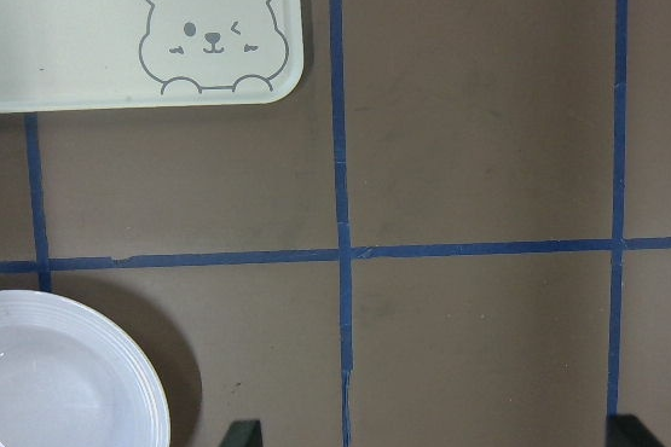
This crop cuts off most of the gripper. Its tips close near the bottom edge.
How far ahead along the tool axis is the round plate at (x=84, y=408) from the TCP?
298 mm
L/R offset to the round plate from the tips?
Left 268 mm
